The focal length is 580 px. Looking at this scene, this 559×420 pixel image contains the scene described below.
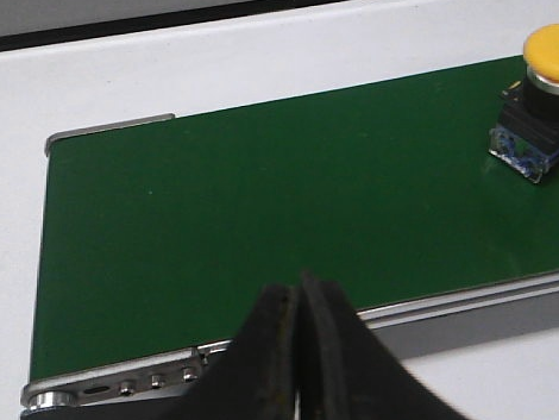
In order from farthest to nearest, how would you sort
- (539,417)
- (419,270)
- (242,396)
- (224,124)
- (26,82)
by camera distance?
1. (26,82)
2. (224,124)
3. (539,417)
4. (419,270)
5. (242,396)

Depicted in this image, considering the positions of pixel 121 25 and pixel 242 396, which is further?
pixel 121 25

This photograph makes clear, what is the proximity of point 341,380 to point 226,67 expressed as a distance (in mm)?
438

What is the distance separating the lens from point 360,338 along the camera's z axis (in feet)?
0.292

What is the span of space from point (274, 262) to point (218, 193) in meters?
0.056

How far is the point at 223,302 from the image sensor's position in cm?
28.4

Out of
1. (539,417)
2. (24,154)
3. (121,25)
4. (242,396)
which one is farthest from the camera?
(121,25)

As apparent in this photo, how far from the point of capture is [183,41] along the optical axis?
512 millimetres

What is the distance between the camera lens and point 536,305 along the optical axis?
345 millimetres

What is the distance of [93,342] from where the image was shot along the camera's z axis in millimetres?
278

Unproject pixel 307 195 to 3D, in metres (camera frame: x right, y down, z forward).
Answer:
(0.015, -0.008, 0.318)

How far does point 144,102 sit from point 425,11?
0.846 feet

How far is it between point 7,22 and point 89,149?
0.774ft

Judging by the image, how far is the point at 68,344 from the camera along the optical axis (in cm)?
27.9

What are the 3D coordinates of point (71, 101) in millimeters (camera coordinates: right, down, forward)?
(-168, -88, 476)

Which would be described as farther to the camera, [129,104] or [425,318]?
[129,104]

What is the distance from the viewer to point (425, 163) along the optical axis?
324 millimetres

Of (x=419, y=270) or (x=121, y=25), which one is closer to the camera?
(x=419, y=270)

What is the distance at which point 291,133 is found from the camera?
346mm

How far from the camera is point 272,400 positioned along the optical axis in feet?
0.238

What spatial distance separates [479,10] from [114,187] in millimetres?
359

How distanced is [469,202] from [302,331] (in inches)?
8.75

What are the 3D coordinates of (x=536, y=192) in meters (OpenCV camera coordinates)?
(0.136, -0.009, 0.306)
